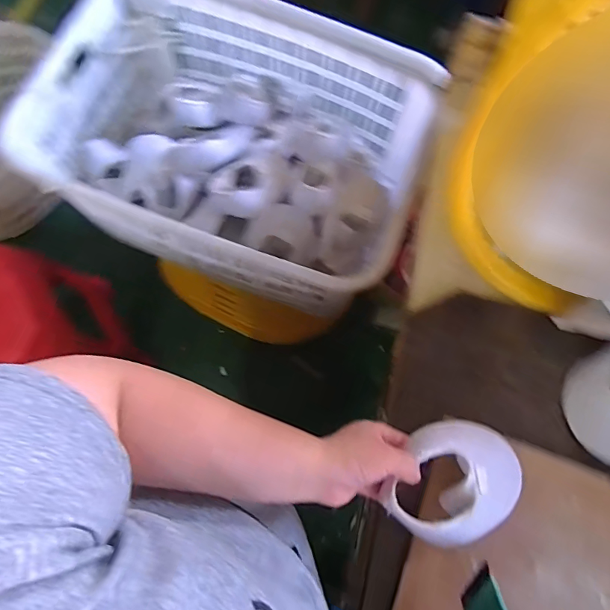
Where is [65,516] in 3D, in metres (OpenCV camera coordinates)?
(-0.088, 0.078, 0.158)

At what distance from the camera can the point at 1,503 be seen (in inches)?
5.89

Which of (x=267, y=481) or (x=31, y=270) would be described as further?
(x=31, y=270)

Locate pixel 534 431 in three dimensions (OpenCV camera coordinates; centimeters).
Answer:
(27.0, 14.9, 50.9)

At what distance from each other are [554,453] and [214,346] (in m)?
1.09

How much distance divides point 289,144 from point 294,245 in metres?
0.21

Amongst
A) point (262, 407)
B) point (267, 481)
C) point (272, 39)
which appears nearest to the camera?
point (267, 481)

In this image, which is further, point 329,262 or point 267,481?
point 329,262

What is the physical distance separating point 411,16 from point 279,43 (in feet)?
4.61

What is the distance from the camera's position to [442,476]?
0.48 metres

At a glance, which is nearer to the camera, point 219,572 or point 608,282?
point 219,572

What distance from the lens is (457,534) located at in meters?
0.43

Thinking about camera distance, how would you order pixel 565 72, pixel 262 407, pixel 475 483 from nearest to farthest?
1. pixel 475 483
2. pixel 565 72
3. pixel 262 407

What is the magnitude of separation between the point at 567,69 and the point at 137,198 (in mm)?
745

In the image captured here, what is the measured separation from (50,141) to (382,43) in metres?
0.62

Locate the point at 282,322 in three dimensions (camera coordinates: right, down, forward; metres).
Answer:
(-0.063, 0.050, 1.240)

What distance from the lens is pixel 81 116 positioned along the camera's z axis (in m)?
0.82

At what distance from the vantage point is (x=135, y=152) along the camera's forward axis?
81.4 centimetres

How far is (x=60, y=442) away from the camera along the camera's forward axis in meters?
0.20

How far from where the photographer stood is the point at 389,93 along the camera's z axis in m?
0.84

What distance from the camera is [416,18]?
1938 mm

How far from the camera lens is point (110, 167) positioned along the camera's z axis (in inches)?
33.59

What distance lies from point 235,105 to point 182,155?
0.16 metres
